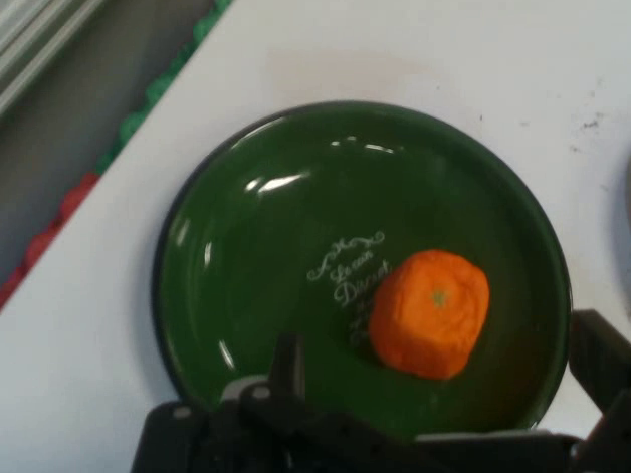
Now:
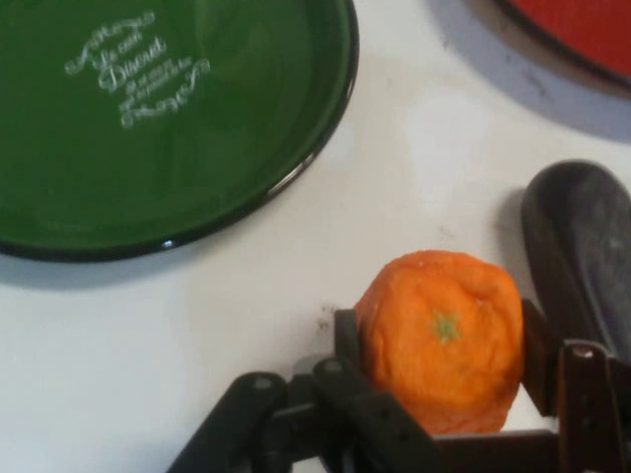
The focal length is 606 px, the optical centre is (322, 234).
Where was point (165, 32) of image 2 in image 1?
[391, 257]
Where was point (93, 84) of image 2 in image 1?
[328, 296]
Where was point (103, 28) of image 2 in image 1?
[341, 240]
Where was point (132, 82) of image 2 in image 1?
[361, 302]
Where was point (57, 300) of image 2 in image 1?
out of view
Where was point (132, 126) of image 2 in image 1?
[357, 346]
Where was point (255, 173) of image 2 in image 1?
[462, 421]
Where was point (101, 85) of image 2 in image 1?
[336, 300]
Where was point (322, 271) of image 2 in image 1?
out of view
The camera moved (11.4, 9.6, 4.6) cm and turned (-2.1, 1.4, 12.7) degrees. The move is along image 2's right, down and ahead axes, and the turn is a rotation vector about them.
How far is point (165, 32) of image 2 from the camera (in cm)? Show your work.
Same point in image 1: (391, 257)
Lens distortion: small
Corrected for the turn = (391, 257) rotated by (2.1, -1.4, -12.7) degrees = (377, 221)
Disparity in x = 377 - 165 = 212 px
Pixels from centre = 377 - 322 = 55 px
Depth = (focal length × move right - pixels from centre × move ahead) / disparity = (606 × 11.4 - 55 × 4.6) / 212 = (6908.4 - 253) / 212 = 6655.4 / 212 = 31.4 cm
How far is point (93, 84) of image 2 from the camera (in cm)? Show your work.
Same point in image 1: (328, 296)
Lens distortion: small
Corrected for the turn = (328, 296) rotated by (2.1, -1.4, -12.7) degrees = (324, 273)
Disparity in x = 324 - 93 = 231 px
Pixels from centre = 324 - 322 = 2 px
Depth = (focal length × move right - pixels from centre × move ahead) / disparity = (606 × 11.4 - 2 × 4.6) / 231 = (6908.4 - 9.2) / 231 = 6899.2 / 231 = 29.9 cm
